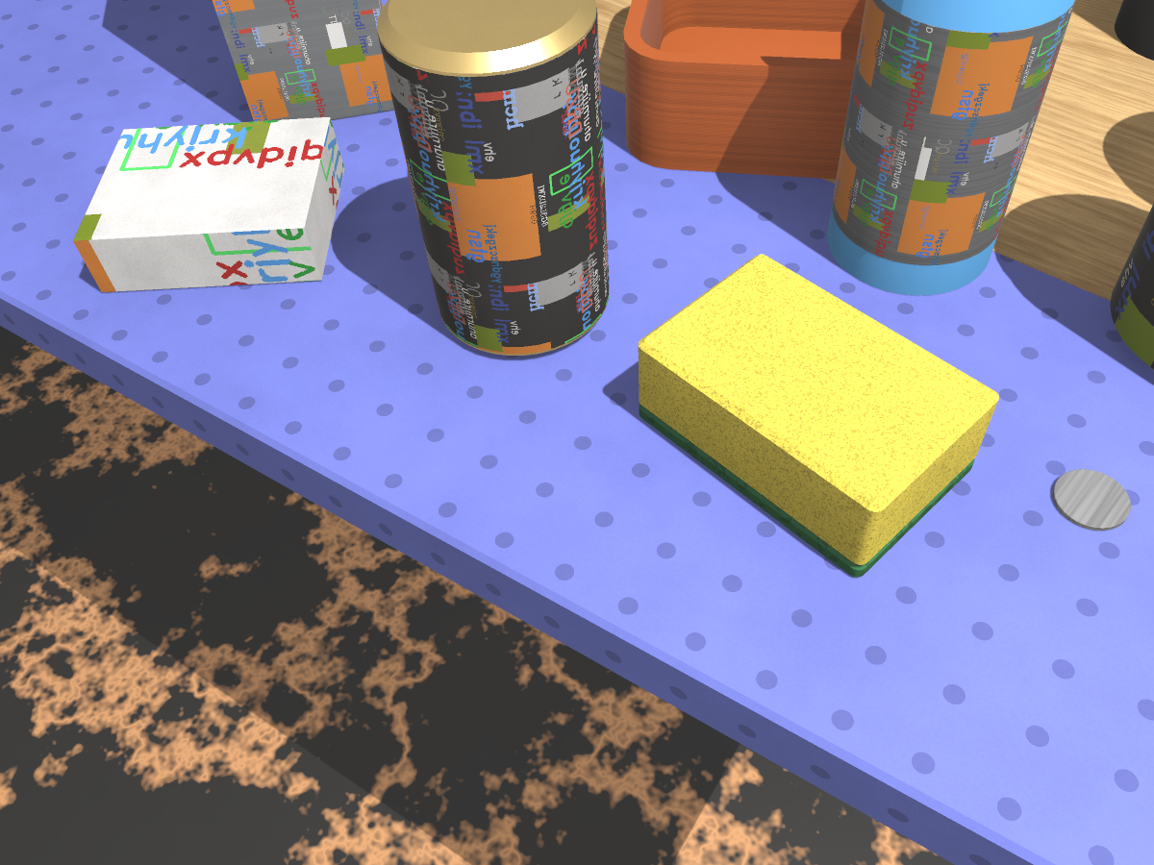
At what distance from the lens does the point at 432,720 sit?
98.3cm

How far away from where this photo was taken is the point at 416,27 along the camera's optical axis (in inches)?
11.66

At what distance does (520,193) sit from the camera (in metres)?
0.319

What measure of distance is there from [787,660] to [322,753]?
0.773 meters

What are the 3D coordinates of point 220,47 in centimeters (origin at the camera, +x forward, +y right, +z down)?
(53.3, -18.5, -20.0)

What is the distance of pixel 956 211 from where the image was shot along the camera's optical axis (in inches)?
14.05

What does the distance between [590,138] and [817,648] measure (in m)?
0.171

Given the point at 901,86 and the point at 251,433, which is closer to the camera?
the point at 901,86

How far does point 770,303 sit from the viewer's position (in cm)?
33.6

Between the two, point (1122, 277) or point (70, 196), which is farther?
point (70, 196)

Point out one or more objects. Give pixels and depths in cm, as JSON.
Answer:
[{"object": "can", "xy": [504, 163], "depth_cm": 31.0}, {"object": "box", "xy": [214, 206], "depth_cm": 40.1}]

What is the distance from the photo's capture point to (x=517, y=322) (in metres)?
0.361

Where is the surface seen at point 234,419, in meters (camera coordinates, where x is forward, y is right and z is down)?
(0.368, -0.123, -0.005)

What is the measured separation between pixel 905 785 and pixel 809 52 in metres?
0.354

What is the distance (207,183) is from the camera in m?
0.411

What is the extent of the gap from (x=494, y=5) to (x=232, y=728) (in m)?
0.859

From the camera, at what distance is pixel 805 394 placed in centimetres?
31.0

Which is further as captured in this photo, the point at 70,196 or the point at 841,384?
the point at 70,196
